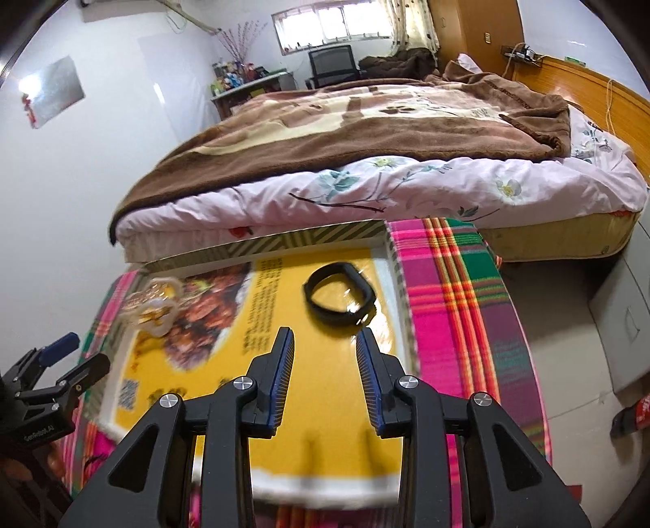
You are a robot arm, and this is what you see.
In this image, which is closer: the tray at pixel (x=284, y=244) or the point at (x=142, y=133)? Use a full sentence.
Weighing the tray at pixel (x=284, y=244) against the point at (x=142, y=133) for camera distance, the nearer is the tray at pixel (x=284, y=244).
